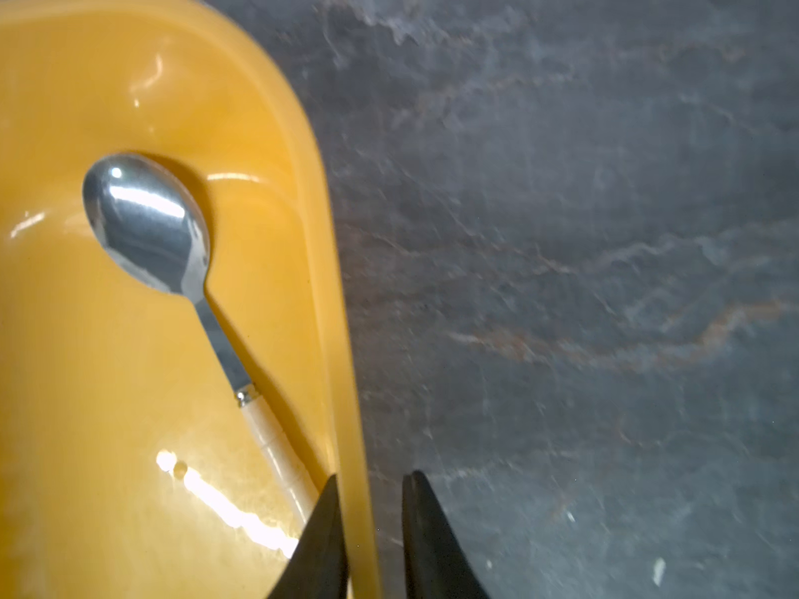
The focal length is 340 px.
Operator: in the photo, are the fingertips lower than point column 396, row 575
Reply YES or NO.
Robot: NO.
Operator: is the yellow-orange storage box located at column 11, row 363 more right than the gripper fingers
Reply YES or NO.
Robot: NO
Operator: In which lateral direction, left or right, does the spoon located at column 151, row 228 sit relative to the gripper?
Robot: Left, I think.
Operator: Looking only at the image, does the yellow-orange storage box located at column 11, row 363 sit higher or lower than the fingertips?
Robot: In the image, the yellow-orange storage box located at column 11, row 363 appears higher than the fingertips.
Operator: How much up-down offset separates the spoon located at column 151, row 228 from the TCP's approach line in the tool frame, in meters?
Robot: Target offset 0.054 m up.
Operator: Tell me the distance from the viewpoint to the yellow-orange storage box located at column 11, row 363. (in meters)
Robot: Depth: 0.132 m.
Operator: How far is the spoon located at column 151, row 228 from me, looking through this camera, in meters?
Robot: I'd estimate 0.123 m.
